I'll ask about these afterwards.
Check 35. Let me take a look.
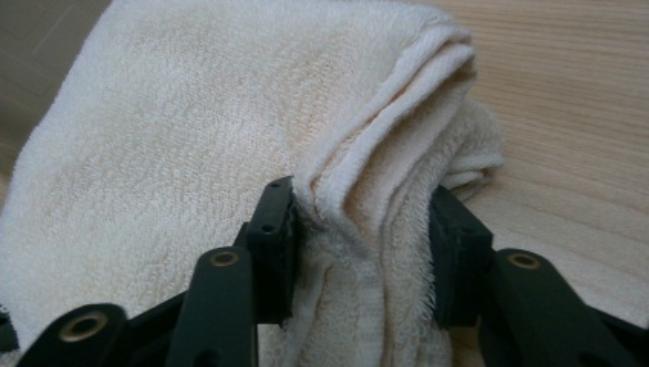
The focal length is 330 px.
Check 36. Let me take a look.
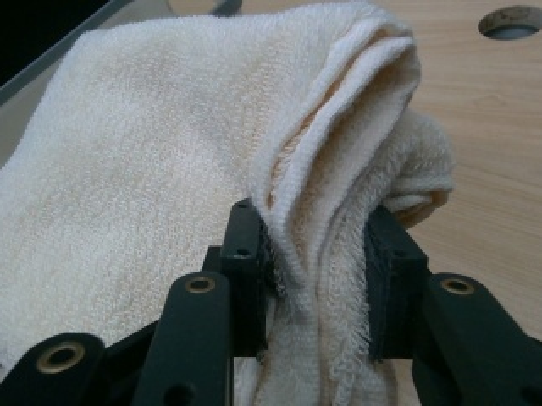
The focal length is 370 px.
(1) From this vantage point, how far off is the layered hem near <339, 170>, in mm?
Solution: approximately 87 mm
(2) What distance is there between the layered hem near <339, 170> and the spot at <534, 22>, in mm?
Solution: approximately 319 mm
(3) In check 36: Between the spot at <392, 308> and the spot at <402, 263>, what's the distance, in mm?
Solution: approximately 11 mm
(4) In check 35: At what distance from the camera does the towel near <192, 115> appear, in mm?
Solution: approximately 91 mm
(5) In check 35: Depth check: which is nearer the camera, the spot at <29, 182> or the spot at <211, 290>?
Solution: the spot at <211, 290>
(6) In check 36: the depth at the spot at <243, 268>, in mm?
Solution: approximately 75 mm
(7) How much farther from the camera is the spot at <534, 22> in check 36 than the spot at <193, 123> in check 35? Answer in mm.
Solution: 205 mm
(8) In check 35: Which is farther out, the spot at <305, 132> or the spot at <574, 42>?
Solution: the spot at <574, 42>
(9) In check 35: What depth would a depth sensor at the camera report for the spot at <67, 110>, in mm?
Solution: approximately 102 mm
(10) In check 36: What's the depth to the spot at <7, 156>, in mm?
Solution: approximately 367 mm
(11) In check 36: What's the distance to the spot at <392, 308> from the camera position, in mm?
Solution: approximately 77 mm
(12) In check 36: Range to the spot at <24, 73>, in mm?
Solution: approximately 372 mm
